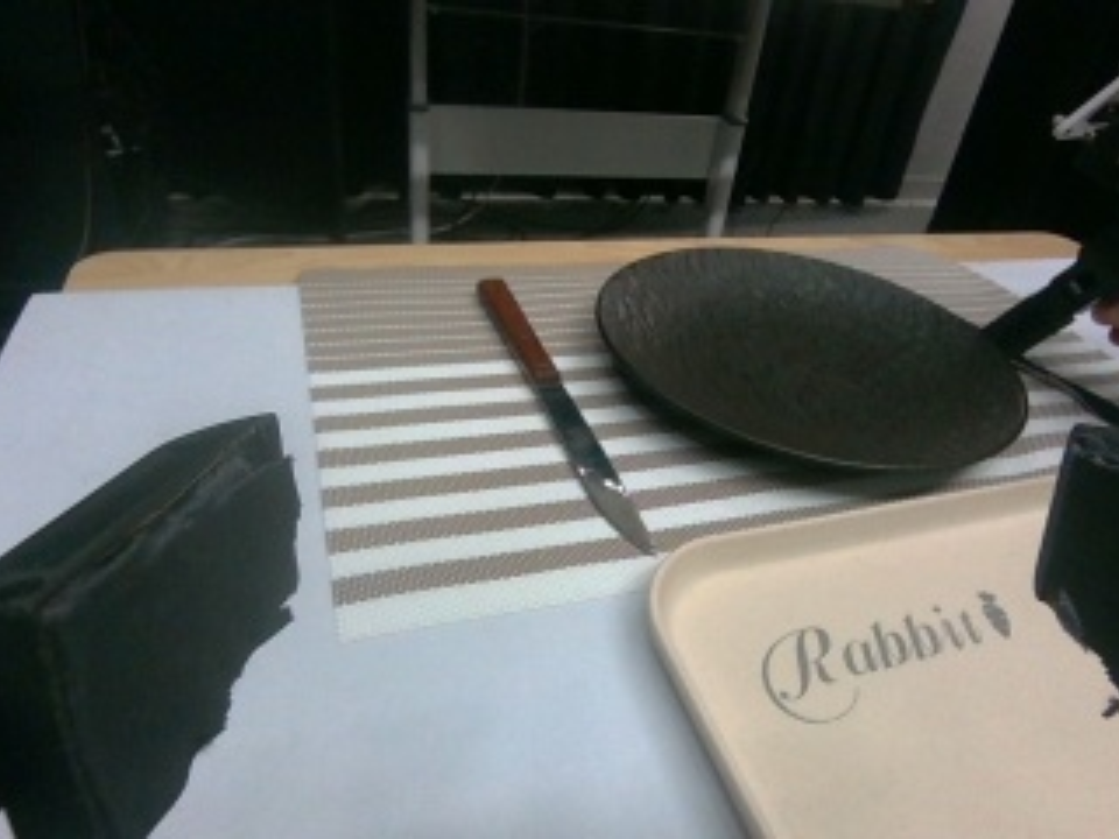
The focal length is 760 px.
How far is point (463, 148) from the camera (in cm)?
174.1
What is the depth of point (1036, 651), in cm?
24.9
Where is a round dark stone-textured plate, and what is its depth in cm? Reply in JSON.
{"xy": [781, 344], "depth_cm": 39.3}
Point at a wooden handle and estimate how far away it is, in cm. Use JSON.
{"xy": [494, 291], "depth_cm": 40.2}
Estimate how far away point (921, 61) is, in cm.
257.5
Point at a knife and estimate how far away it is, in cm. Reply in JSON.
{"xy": [592, 463], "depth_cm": 30.4}
